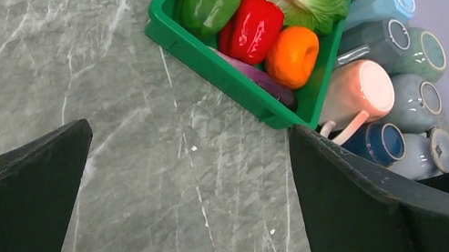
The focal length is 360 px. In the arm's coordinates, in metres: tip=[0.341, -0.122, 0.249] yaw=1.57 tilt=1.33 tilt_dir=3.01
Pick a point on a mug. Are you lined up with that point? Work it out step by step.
Mug: pixel (360, 98)
Spot straight below the gripper: (75, 191)
Offset right in the picture ≈ 0.319 m
Offset up in the picture ≈ 0.131 m
Picture right, in the arm's axes = (cos(yaw), sin(yaw)) = (cos(1.57), sin(1.57)) = (0.001, 1.000)
Picture up, in the arm's axes = (-sin(yaw), cos(yaw)) = (-1.000, 0.001)
Move = offset right * picture right + offset up * picture up = 0.319 * (0.001, 1.000) + 0.131 * (-1.000, 0.001) = (-0.131, 0.319) m
New position = tip + move = (0.341, -0.122) + (-0.131, 0.319) = (0.210, 0.197) m
Length of the move = sqrt((-0.131)^2 + 0.319^2) = 0.345 m
Lined up (within 0.02 m)? 0.345 >= 0.02, so no
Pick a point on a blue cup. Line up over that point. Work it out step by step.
Blue cup: pixel (378, 142)
Spot straight below the gripper: (75, 191)
Offset right in the picture ≈ 0.358 m
Offset up in the picture ≈ 0.082 m
Picture right, in the arm's axes = (cos(yaw), sin(yaw)) = (cos(1.57), sin(1.57)) = (0.001, 1.000)
Picture up, in the arm's axes = (-sin(yaw), cos(yaw)) = (-1.000, 0.001)
Move = offset right * picture right + offset up * picture up = 0.358 * (0.001, 1.000) + 0.082 * (-1.000, 0.001) = (-0.082, 0.358) m
New position = tip + move = (0.341, -0.122) + (-0.082, 0.358) = (0.259, 0.236) m
Length of the move = sqrt((-0.082)^2 + 0.358^2) = 0.367 m
Lined up already (within 0.02 m)? 0.367 >= 0.02, so no
